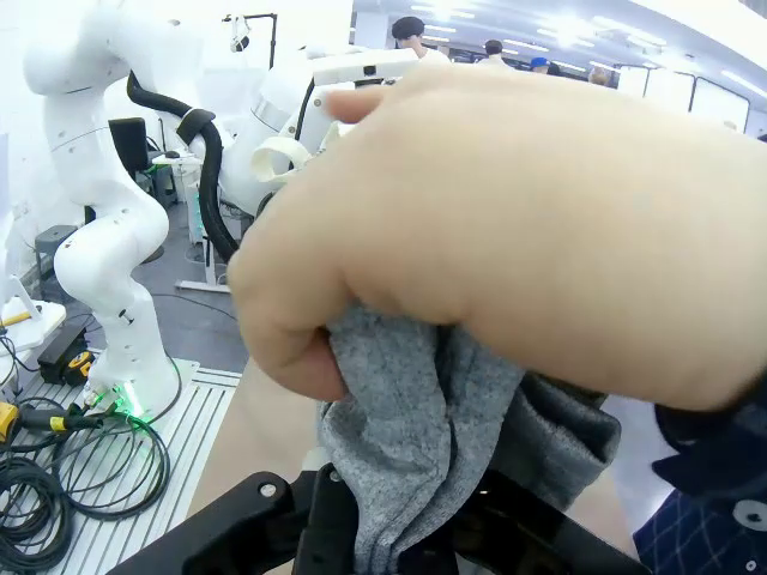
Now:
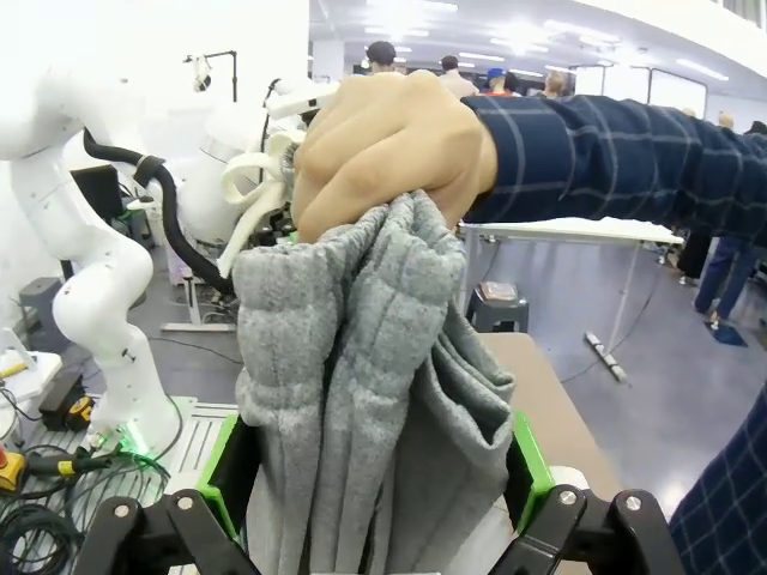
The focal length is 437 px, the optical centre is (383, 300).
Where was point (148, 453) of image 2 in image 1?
[142, 415]
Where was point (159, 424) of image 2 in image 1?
[157, 387]
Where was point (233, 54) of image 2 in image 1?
[273, 17]
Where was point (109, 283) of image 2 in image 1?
[116, 239]
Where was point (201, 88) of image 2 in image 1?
[238, 48]
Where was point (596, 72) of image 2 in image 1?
[640, 73]
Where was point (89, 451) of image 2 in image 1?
[82, 408]
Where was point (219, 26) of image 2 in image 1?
out of view
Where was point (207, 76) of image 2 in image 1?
[246, 37]
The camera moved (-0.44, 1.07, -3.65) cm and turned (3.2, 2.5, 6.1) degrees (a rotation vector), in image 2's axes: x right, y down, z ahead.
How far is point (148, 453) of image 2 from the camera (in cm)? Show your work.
Match in image 1: (142, 415)
Lens distortion: too large to triangulate
Estimated depth ~ 71.9 cm
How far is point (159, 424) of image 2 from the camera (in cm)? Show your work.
Match in image 1: (157, 387)
Lens distortion: too large to triangulate
Estimated depth ~ 75.1 cm
